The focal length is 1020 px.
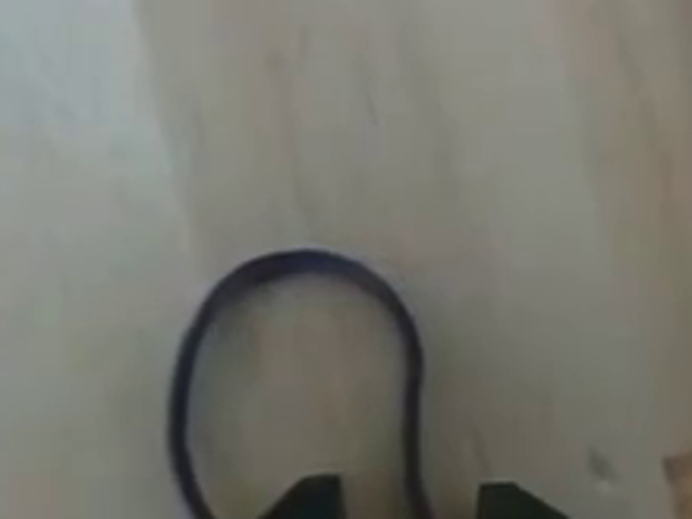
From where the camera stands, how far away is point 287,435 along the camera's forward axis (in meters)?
0.093

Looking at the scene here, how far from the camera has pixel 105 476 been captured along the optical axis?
91 mm

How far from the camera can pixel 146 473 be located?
9.1 cm

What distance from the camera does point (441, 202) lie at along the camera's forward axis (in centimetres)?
9.6

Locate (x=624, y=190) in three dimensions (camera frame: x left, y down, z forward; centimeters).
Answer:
(-2.6, -0.6, 9.9)

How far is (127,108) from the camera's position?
92 mm

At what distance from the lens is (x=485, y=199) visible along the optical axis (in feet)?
0.317

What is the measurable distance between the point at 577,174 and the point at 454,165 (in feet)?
0.039

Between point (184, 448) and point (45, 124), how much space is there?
0.031m

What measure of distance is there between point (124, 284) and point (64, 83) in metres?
0.018

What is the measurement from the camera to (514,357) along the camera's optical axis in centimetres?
9.7

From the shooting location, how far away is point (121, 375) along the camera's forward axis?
9.1 centimetres

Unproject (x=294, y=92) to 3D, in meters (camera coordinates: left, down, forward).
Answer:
(0.005, -0.015, 0.094)

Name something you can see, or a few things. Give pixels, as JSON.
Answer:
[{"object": "ring", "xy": [413, 482]}]

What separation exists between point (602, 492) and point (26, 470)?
0.179 ft
